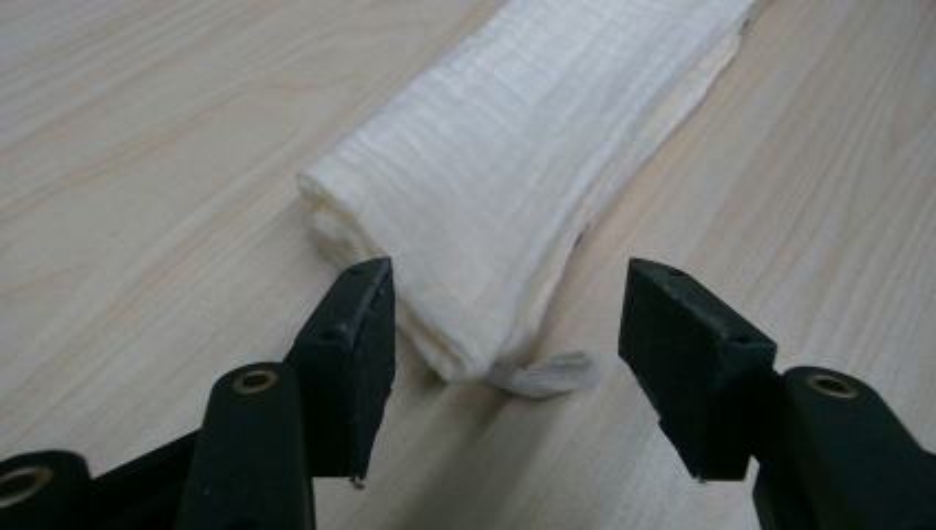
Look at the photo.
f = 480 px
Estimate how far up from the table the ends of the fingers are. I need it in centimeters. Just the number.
2.3

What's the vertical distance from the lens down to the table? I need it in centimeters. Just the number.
12.8

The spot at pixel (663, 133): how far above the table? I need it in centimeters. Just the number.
0.0

